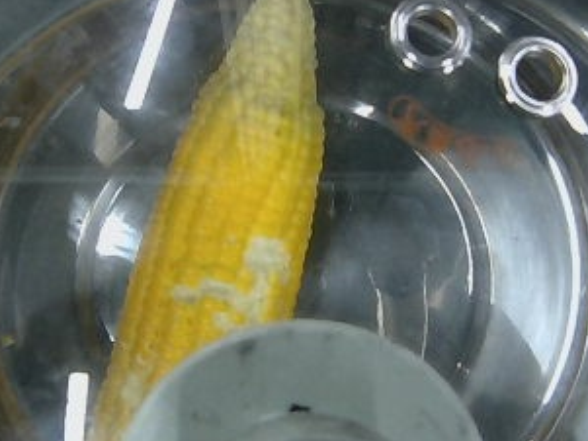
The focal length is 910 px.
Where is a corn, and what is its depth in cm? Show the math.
Location: (237, 235)
Edge pixels: (140, 244), (296, 296)
Size in pixels = sqrt((296 - 140)**2 + (296 - 244)**2) = 164 px
Real size ~ 4.4 cm
Distance = focal length * real size / size in pixels = 910 * 4.4 / 164 = 24.4 cm
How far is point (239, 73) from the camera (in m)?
0.227
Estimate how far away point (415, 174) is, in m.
0.280
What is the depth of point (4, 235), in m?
0.234
